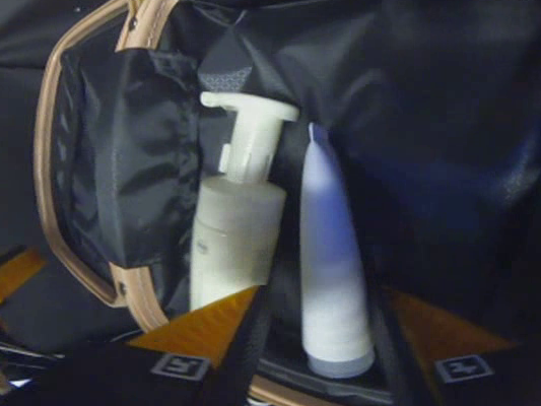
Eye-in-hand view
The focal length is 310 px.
Pixel (381, 141) closer than 30 centimetres to the lens? Yes or no?
Answer: Yes.
Tell me the distance from the viewpoint to pixel (401, 339). No need to be exact. Write numbers in words.
Answer: Nine centimetres.
Checking: how far is pixel (401, 339) from pixel (488, 363)? No need to be exact. Write numbers in words.
Answer: Four centimetres.
How much distance separates the camera from pixel (491, 65)? No need to be exact. Write numbers in words.
Answer: Eleven centimetres.
Give me the range from the camera to pixel (243, 341). No need to be exact. Write numbers in words.
Answer: Ten centimetres.
Can you tell how far pixel (154, 380) is from the camera? No need to be exact. Write numbers in words.
Answer: Seven centimetres.
